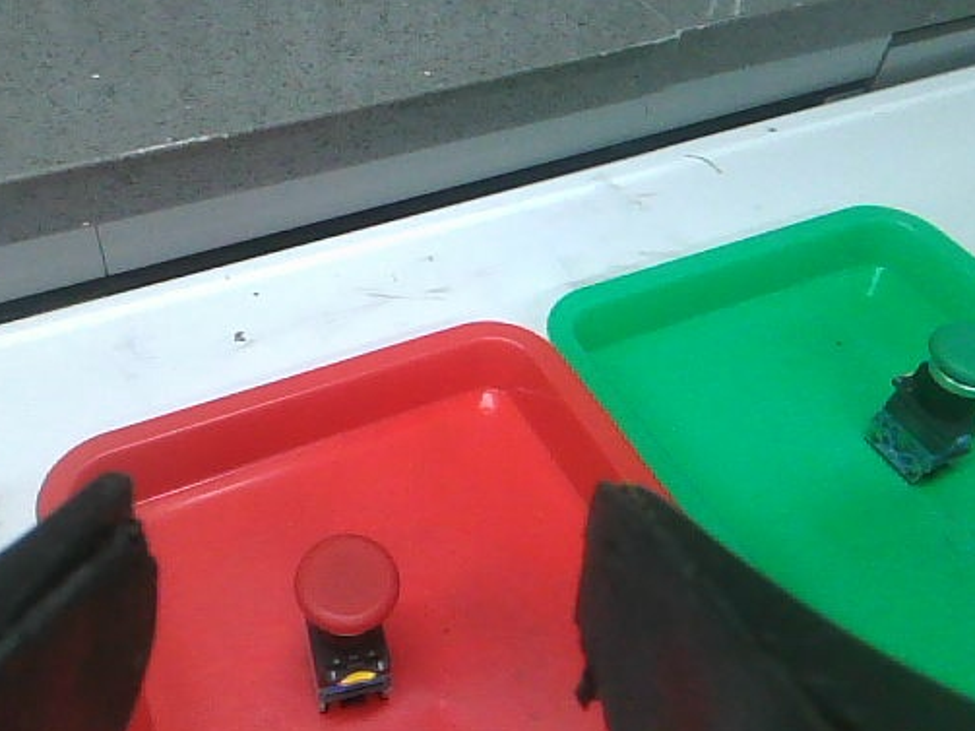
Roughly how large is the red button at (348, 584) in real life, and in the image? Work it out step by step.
True span ≈ 3.7 cm
Endpoints: (295, 584), (398, 584)
Span in pixels = 398 − 295 = 103 px
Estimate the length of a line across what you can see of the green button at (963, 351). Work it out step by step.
True span ≈ 3.5 cm
Endpoints: (963, 322), (963, 394)
Span in pixels = 394 − 322 = 72 px
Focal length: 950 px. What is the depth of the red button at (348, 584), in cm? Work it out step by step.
Distance from the camera = focal length × true span ÷ span in pixels = 950 × 3.7 ÷ 103 = 34.1 cm
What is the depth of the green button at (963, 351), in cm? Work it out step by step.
Distance from the camera = focal length × true span ÷ span in pixels = 950 × 3.5 ÷ 72 = 46.2 cm
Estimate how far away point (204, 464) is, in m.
0.46
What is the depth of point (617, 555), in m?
0.10
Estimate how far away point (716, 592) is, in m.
0.09
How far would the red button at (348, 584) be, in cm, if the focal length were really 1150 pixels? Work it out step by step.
Distance from the camera = focal length × true span ÷ span in pixels = 1150 × 3.7 ÷ 103 = 41.3 cm
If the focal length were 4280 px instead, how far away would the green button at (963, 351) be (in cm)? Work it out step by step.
Distance from the camera = focal length × true span ÷ span in pixels = 4280 × 3.5 ÷ 72 = 208.1 cm
